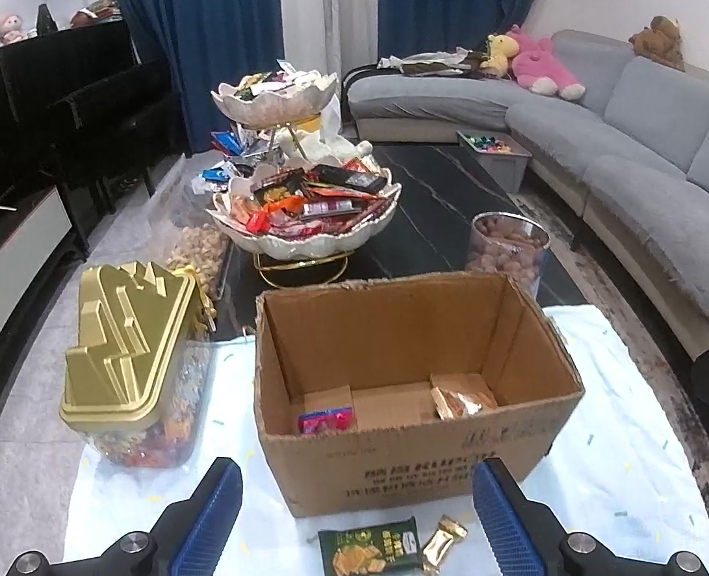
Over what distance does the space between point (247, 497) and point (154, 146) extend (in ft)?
6.756

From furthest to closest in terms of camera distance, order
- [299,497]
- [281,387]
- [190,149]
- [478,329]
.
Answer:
[190,149] > [478,329] > [281,387] > [299,497]

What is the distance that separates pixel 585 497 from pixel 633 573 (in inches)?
13.69

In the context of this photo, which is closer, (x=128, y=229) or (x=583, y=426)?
(x=583, y=426)

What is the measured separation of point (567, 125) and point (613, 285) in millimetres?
668

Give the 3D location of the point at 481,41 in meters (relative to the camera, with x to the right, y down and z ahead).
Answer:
(0.820, -1.697, 2.230)

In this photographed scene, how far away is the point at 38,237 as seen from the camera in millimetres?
1161

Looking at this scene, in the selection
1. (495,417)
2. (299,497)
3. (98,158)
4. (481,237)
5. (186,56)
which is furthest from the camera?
(186,56)

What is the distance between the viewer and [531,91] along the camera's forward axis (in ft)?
6.199

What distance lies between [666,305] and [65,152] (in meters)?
2.220

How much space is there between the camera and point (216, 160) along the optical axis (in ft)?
7.501

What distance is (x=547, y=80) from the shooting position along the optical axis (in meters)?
1.833

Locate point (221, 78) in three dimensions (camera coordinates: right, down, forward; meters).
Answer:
(-0.807, -1.344, 2.164)

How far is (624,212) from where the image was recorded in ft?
3.239

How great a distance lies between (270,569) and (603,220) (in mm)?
1355

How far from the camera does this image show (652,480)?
0.314m

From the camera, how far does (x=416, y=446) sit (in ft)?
0.812

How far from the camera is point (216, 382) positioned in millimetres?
451

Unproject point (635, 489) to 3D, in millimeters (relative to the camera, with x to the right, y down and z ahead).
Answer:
(308, 201, 311)

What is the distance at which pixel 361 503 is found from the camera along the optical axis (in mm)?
308

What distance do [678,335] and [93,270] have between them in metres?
1.249

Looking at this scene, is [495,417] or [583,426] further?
[583,426]

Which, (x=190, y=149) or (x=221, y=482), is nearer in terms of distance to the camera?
(x=221, y=482)
